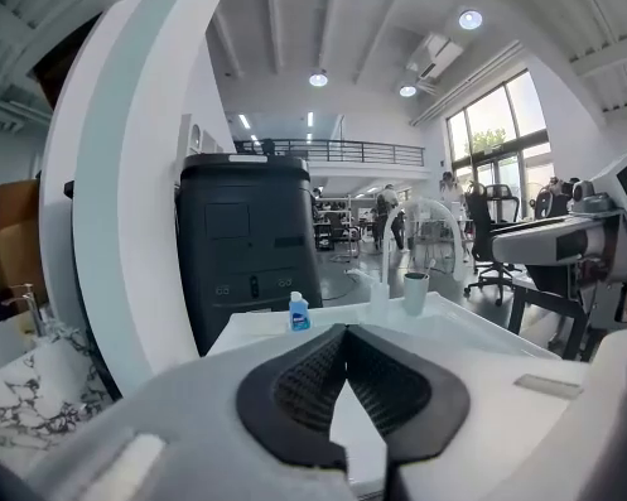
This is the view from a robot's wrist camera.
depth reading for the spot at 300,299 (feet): 1.7
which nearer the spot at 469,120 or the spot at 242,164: spot at 242,164
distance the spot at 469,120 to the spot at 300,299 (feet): 22.2
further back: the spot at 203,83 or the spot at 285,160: spot at 203,83
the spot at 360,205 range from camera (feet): 18.7
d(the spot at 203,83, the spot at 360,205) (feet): 16.2
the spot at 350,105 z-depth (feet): 16.1
